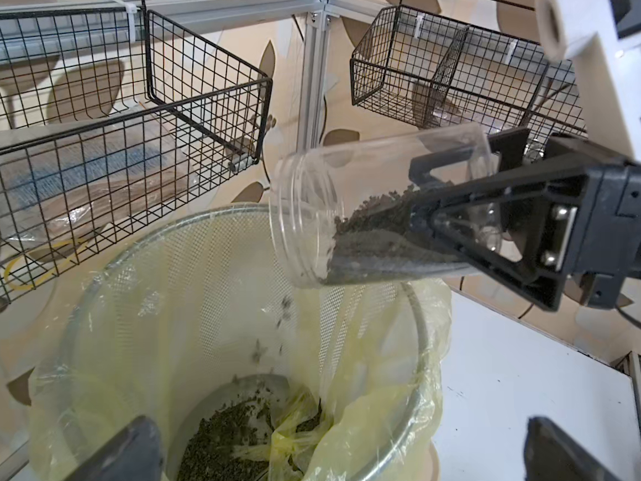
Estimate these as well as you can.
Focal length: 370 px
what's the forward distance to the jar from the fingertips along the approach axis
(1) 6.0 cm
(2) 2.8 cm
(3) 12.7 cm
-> (3)
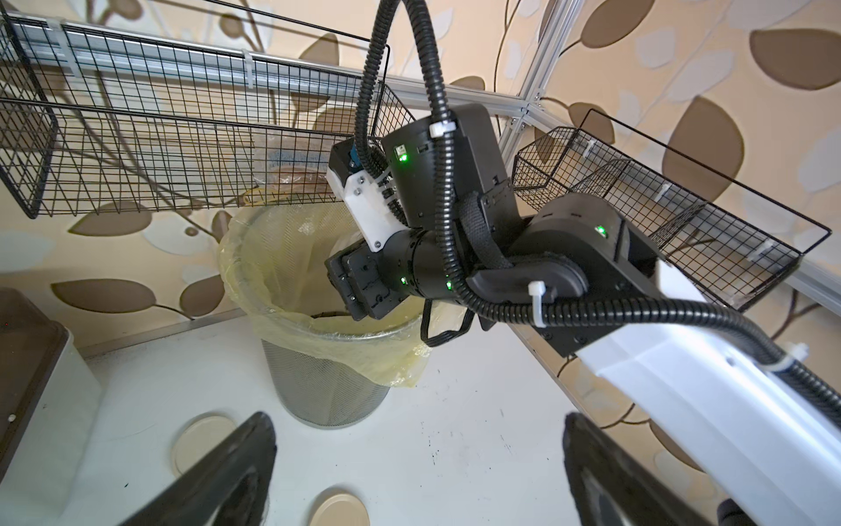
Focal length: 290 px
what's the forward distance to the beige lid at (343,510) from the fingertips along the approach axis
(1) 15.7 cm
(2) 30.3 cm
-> (1)
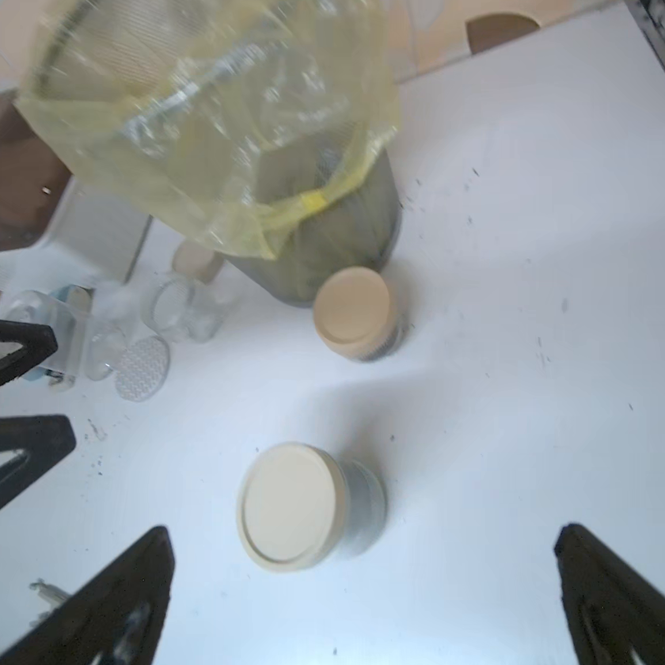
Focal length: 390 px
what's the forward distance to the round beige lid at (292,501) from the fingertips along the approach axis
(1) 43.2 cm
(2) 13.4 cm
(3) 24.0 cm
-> (2)
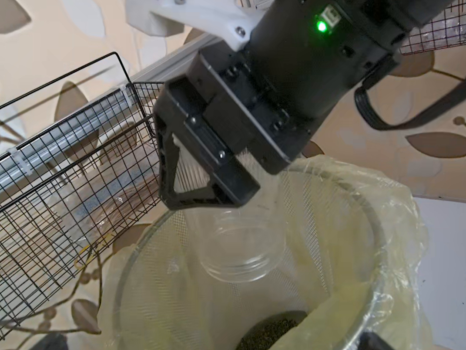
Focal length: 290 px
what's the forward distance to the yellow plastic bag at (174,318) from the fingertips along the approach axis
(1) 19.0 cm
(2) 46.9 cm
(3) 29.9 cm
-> (1)
